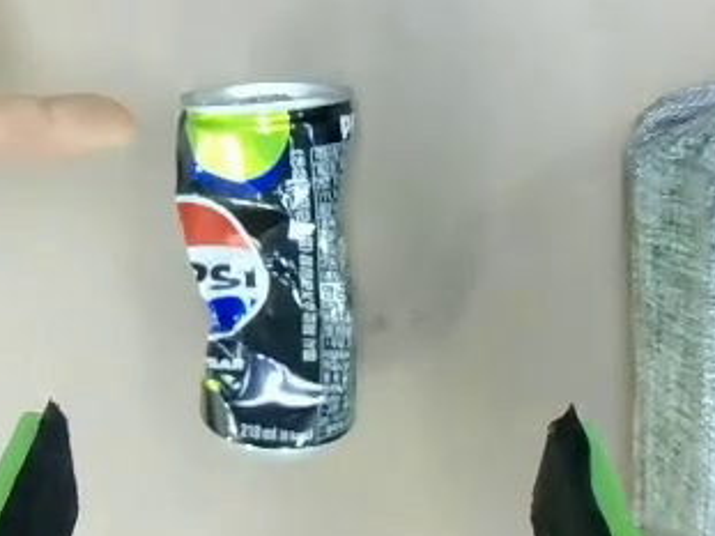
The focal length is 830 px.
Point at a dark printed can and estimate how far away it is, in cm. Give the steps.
Pixel: (270, 268)
Endpoints: (265, 83), (265, 449)
Size in pixels = 449 - 83 = 366 px
Real size ~ 12.1 cm
Distance = focal length * real size / size in pixels = 830 * 12.1 / 366 = 27.4 cm
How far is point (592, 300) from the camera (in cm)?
28.5
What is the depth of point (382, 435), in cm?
31.4
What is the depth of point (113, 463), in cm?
32.9
